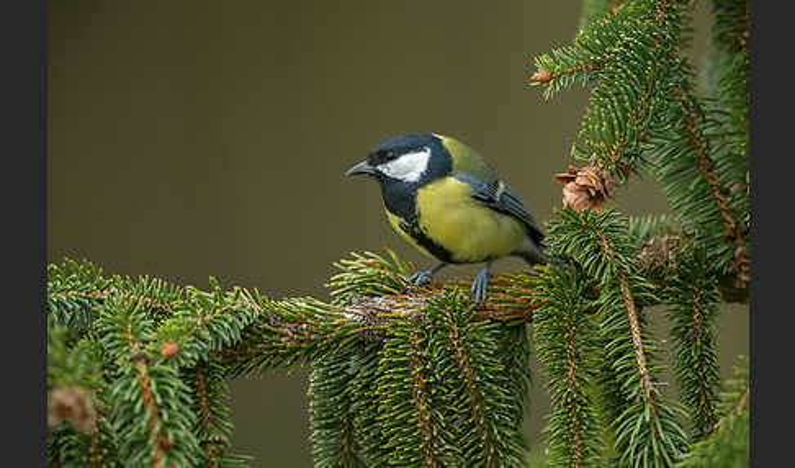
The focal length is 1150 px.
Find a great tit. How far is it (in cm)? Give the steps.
Location: (452, 205)
Endpoints: (375, 148), (532, 265)
Size in pixels = sqrt((532 - 375)^2 + (265 - 148)^2) = 196 px
Real size: about 8.5 cm
Depth = focal length * real size / size in pixels = 1150 * 8.5 / 196 = 49.9 cm
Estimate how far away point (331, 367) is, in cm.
39.9
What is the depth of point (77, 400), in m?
0.32
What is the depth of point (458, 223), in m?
0.49
